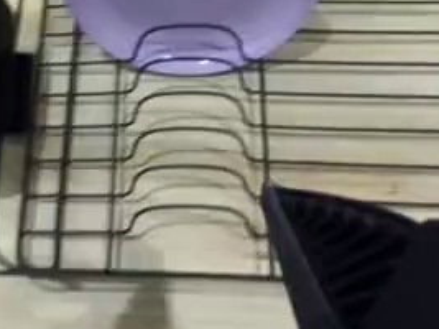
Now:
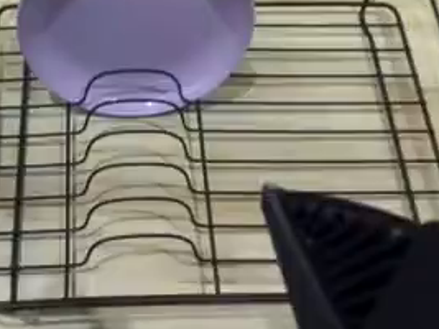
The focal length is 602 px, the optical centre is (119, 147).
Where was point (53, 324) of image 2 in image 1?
[97, 292]
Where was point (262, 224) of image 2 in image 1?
hidden
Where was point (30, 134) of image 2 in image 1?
[78, 92]
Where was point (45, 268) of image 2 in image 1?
[89, 234]
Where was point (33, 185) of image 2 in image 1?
[80, 146]
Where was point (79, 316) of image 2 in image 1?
[124, 285]
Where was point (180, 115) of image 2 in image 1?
[239, 76]
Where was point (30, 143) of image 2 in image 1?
[78, 102]
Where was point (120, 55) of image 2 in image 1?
[176, 7]
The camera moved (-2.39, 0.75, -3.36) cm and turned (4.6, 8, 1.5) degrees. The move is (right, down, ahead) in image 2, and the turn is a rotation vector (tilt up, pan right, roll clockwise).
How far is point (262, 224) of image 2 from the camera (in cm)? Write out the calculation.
In image 1: hidden, so can't triangulate
Depth ~ 46.9 cm
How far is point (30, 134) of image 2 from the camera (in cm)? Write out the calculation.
In image 1: (78, 92)
Lens distortion: small
Corrected for the turn = (78, 92) rotated by (-4.6, -8, -1.5) degrees = (-8, 142)
Disparity in x = -8 - 30 = -38 px
Pixels from centre = -8 - 119 = -127 px
Depth = (focal length * move right - pixels from centre * move ahead) / disparity = (602 * (-2.39) - (-127) * (-3.36)) / (-38) = (-1438.78 - 426.72) / (-38) = -1865.5 / (-38) = 49.1 cm
